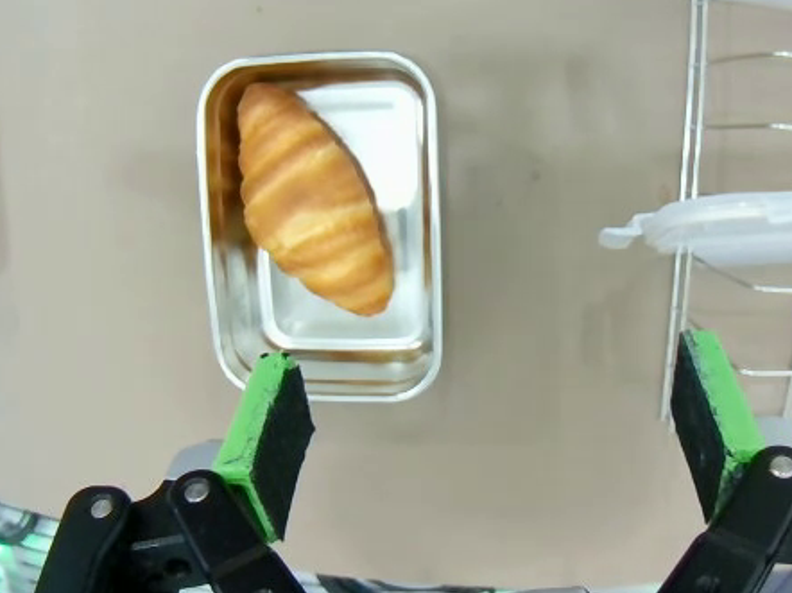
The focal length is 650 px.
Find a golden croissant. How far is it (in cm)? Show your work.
Position in the image: (309, 201)
Opposite edges: (267, 85), (342, 308)
Size in the image = sqrt((342 - 267)**2 + (308 - 85)**2) = 235 px
Real size ~ 13.2 cm
Distance from the camera = focal length * real size / size in the image = 650 * 13.2 / 235 = 36.5 cm
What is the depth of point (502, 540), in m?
0.414
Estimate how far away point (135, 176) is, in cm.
38.3
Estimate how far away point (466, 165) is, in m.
0.380
